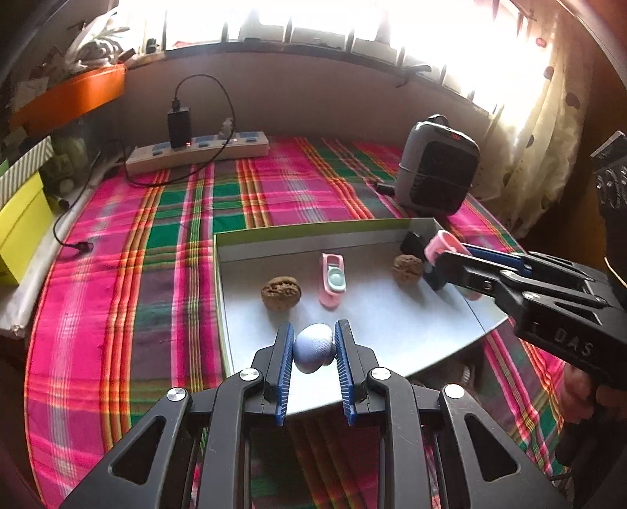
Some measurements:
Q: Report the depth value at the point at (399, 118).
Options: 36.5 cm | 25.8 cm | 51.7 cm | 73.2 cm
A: 51.7 cm
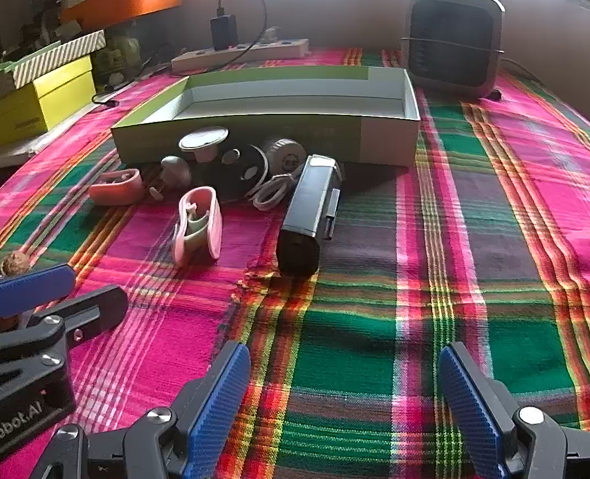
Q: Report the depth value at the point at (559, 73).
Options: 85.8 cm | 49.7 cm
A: 49.7 cm
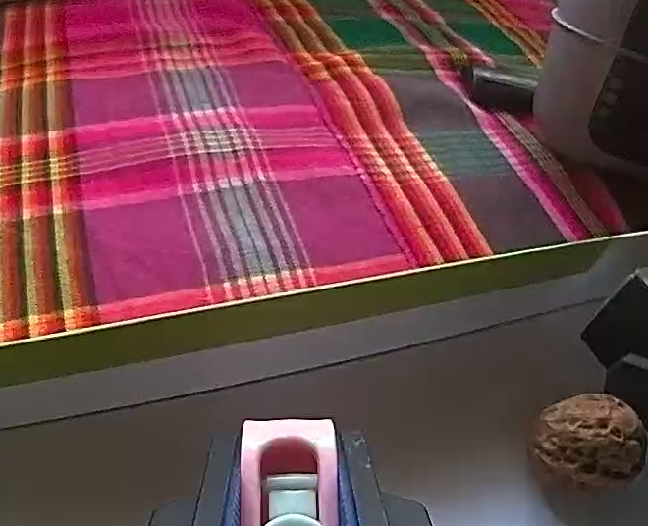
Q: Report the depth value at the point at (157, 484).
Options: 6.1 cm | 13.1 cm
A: 13.1 cm
